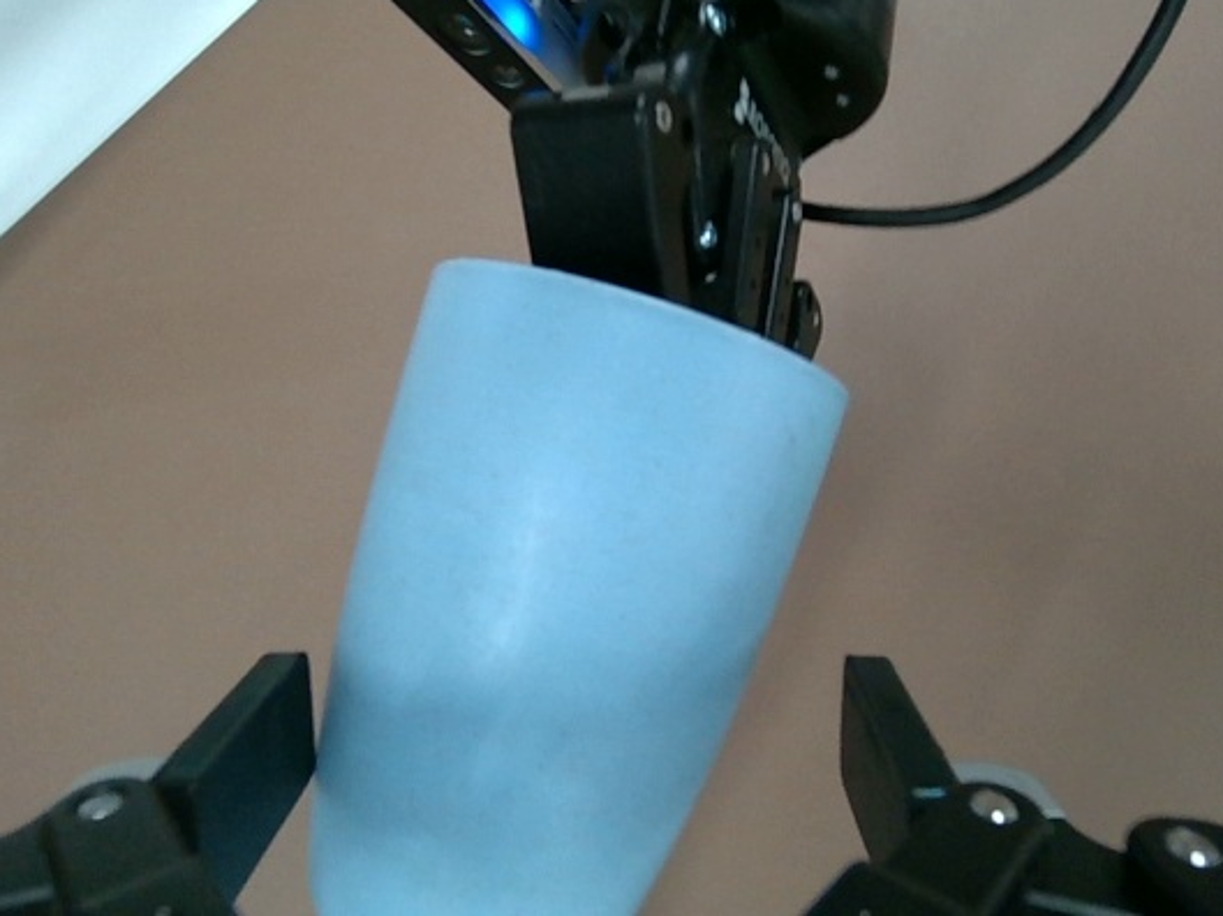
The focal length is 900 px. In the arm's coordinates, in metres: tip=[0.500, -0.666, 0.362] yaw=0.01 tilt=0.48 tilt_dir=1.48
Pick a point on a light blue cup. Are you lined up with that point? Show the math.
Light blue cup: pixel (604, 463)
Going straight down, the gripper lands at: (577, 709)
Error right in the picture ~ 0.004 m
Error up in the picture ~ 0.031 m
Picture right, in the arm's axes = (cos(yaw), sin(yaw)) = (cos(0.01), sin(0.01)) = (1.000, 0.010)
Picture up, in the arm's axes = (-sin(yaw), cos(yaw)) = (-0.010, 1.000)
Move = error right * picture right + error up * picture up = 0.004 * (1.000, 0.010) + 0.031 * (-0.010, 1.000) = (0.004, 0.031) m
Goal = tip + move = (0.500, -0.666) + (0.004, 0.031) = (0.504, -0.635) m
Distance to move = sqrt(0.004**2 + 0.031**2) = 0.031 m
Lined up (within 0.02 m)? 0.031 >= 0.02, so no
